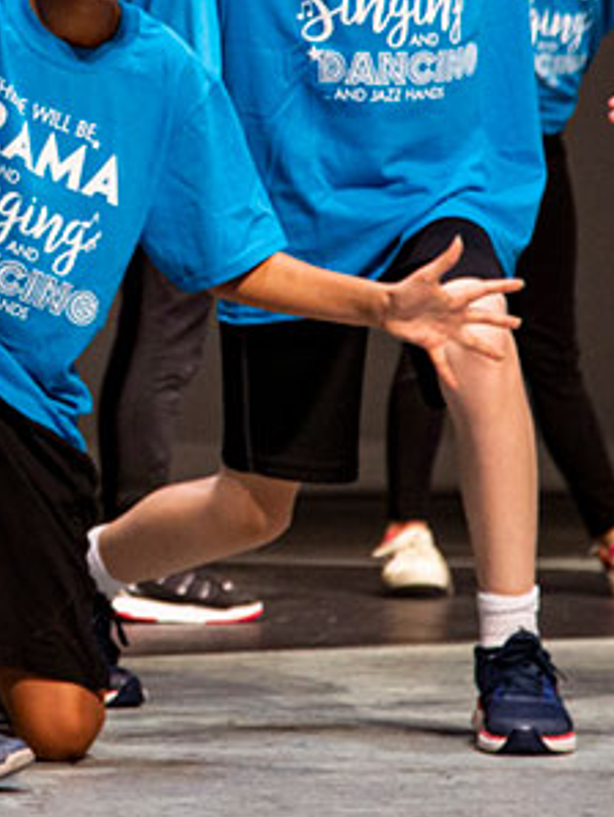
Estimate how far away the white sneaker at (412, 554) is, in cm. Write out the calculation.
Opposite edges: (374, 560), (446, 560)
True span parallel to the image plane ≈ 12.6 cm
Apparent span = 446 − 374 = 72 px
Focal length ≈ 5150 px
Distance from the camera = focal length × true span / apparent span = 5150 × 12.6 / 72 = 901.2 cm
